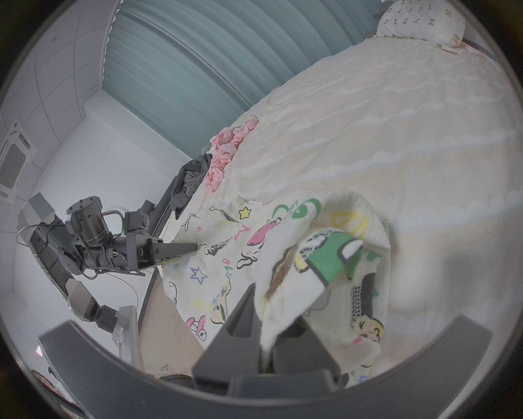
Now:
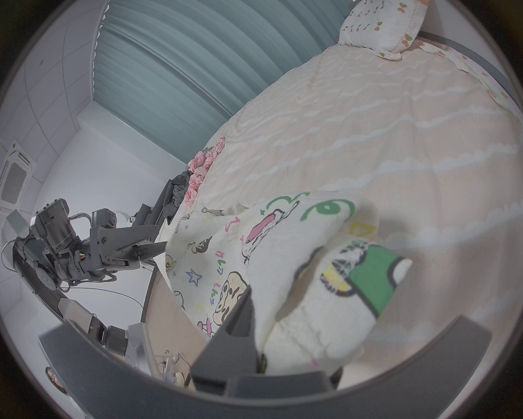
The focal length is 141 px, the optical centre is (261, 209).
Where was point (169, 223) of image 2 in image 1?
[178, 216]
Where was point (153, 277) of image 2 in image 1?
[153, 278]
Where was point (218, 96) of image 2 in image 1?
[238, 85]
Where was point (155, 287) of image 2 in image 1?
[154, 289]
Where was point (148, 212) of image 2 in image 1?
[152, 208]
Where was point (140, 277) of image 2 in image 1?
[138, 279]
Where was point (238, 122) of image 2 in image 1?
[270, 102]
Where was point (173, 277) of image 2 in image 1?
moved
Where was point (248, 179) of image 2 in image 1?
[360, 125]
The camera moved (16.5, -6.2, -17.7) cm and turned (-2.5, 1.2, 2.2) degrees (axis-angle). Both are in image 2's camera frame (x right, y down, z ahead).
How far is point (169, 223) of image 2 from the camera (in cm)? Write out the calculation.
In image 1: (178, 216)
Lens distortion: too large to triangulate
Estimated depth: about 83.1 cm
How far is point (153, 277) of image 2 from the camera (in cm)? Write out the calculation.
In image 1: (153, 278)
Lens distortion: too large to triangulate
Estimated depth: about 215.4 cm
